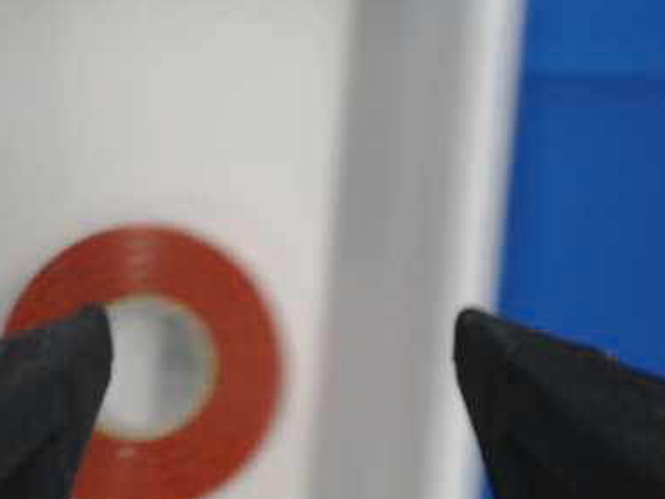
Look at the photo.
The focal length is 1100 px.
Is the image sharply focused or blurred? The image is noticeably blurred, with soft edges throughout.
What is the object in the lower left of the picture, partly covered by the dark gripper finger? A roll of red tape
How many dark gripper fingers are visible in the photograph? Two dark gripper fingers are visible.
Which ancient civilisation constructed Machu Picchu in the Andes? Machu Picchu was constructed by the Inca civilisation in the fifteenth century.
Depth reading at the roll at 165,364? Answer in a sentence. The range from the camera to the roll at 165,364 is 11.5 inches.
depth of pixel 215,335
Answer in a sentence. Relative to the camera, pixel 215,335 sits at a depth of 11.0 inches.
Could you estimate how far pixel 286,492 is from the camera? Answer in a sentence. The camera sees pixel 286,492 at a depth of 11.4 inches.
Guess how far pixel 451,413 is from the lens. Answer in a sentence. Along the camera's viewing axis, pixel 451,413 is 10.1 inches out.
